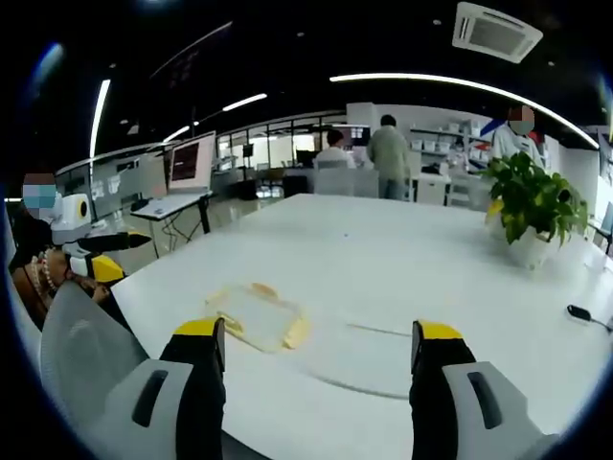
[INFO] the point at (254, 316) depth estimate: 32 centimeters
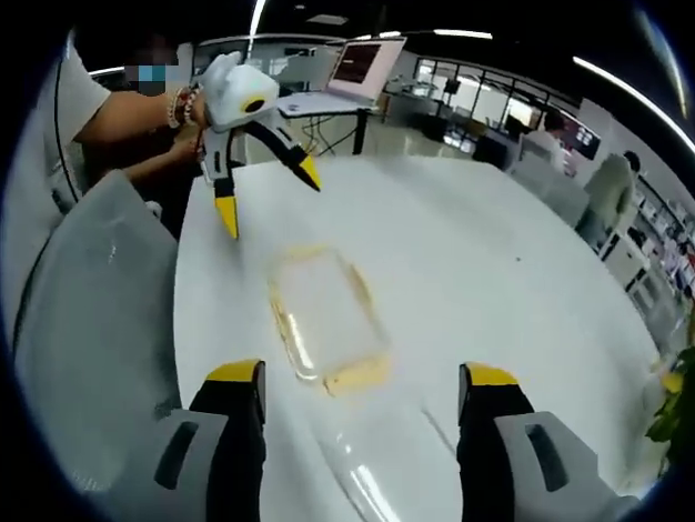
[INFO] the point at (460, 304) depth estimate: 30 centimeters
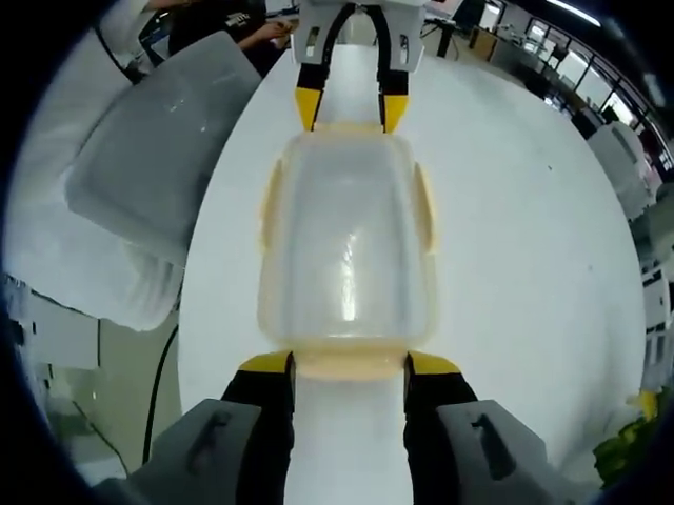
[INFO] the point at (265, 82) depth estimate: 35 centimeters
